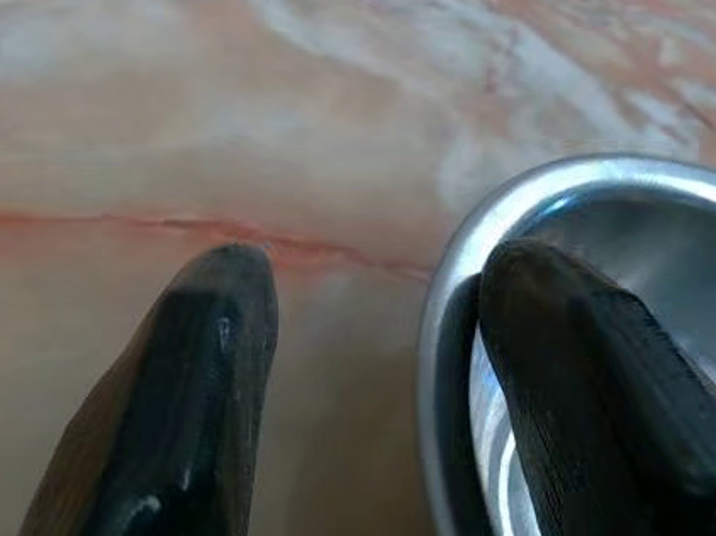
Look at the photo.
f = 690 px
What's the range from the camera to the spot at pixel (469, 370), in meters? About 0.102 m.
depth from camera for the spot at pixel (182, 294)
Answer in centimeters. About 8.3 cm.
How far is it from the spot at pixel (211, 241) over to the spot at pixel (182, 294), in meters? About 0.065 m.
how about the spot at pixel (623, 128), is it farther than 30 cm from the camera No.
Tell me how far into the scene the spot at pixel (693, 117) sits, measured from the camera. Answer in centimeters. About 22.9 cm.
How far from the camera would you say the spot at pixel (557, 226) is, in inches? About 5.6 in.
